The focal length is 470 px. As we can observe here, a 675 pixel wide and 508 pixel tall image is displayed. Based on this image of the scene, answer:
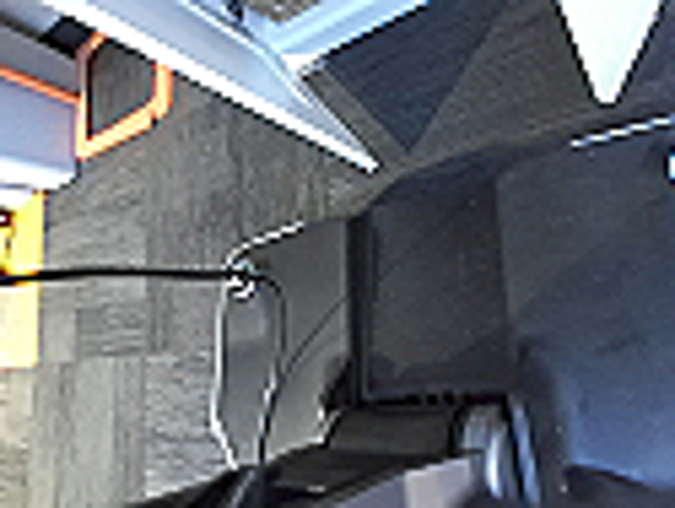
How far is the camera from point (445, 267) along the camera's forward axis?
56.1 centimetres

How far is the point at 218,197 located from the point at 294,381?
2.183 feet

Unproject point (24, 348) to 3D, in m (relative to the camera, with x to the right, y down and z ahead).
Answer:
(-1.078, 0.326, 1.603)

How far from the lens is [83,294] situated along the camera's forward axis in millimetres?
1436

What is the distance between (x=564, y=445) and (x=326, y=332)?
0.29m

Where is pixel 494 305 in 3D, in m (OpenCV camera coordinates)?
(0.169, 0.055, 0.510)

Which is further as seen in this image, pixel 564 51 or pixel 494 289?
pixel 564 51

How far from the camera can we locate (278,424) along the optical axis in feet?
1.97

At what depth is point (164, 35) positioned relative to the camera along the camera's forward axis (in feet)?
1.74

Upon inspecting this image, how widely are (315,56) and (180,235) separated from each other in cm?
55.0

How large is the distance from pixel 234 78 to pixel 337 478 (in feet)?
1.57

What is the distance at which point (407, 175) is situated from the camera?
881mm

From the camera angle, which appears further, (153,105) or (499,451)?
(153,105)

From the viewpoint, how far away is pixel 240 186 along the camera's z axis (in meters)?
1.11

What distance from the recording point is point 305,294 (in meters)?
0.63

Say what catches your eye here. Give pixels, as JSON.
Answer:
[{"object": "small silver fitting", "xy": [245, 283]}]

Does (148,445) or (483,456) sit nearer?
(483,456)

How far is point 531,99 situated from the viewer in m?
0.77
